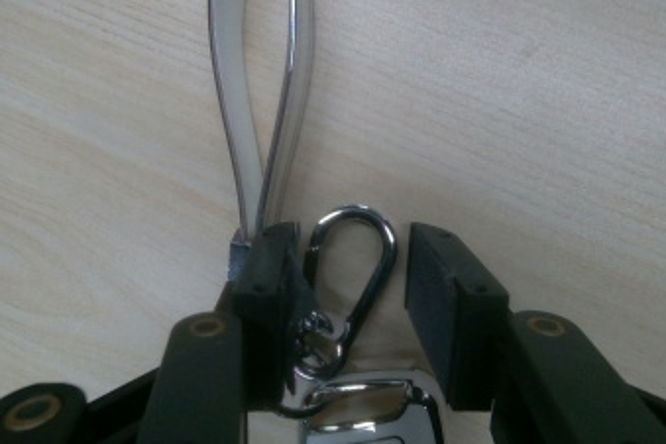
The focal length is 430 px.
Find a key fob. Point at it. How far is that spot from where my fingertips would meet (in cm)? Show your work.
Where the fingertips would meet: pixel (347, 260), depth ≈ 11.2 cm
Key fob: pixel (376, 427), depth ≈ 11.1 cm
Ahead = object depth - fingertip depth = 11.1 - 11.2 = -0.1 cm
Right of the fingertips ≈ 0.7 cm
Down from the fingertips ≈ 4.3 cm
Straight-line distance = √(ahead² + right² + down²) = √((-0.1)² + 0.7² + 4.3²) = 4.4 cm
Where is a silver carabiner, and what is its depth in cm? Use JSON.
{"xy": [352, 323], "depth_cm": 11.5}
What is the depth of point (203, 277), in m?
0.125
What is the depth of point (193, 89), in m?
0.117
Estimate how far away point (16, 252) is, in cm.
13.4
